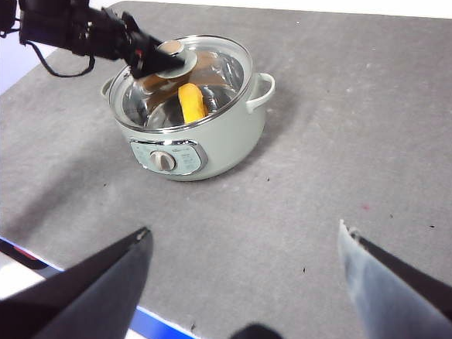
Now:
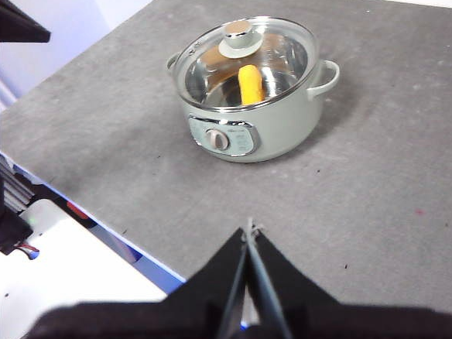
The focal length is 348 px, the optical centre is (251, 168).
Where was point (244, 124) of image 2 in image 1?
[188, 142]
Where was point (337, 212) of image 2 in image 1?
[290, 218]
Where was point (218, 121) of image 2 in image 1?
[162, 143]
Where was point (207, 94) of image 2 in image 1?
[149, 116]
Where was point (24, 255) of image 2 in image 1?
out of view
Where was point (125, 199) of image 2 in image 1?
[72, 234]
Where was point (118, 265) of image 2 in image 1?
hidden
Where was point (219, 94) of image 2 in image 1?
[161, 114]
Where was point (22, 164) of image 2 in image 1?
out of view
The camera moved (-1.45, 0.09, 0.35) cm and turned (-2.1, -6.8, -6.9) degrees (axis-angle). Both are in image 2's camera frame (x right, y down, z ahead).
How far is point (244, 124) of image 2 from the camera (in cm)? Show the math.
Match in image 1: (188, 142)
Lens distortion: small
Without the rotation = (188, 142) rotated by (2.1, 6.8, 6.9) degrees = (234, 125)
Parallax in x = 234 - 244 = -10 px
Pixels from centre = 234 - 251 = -17 px
Depth = (focal length * move right - pixels from centre * move ahead) / parallax = (348 * (-1.45) - (-17) * 0.35) / (-10) = (-504.6 - (-5.95)) / (-10) = -498.65 / (-10) = 49.9 cm
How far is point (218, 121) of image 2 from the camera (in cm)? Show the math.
Match in image 1: (162, 143)
Lens distortion: small
Without the rotation = (162, 143) rotated by (2.1, 6.8, 6.9) degrees = (209, 123)
Parallax in x = 209 - 218 = -9 px, too small to triangulate
Estimated depth: about 50.7 cm
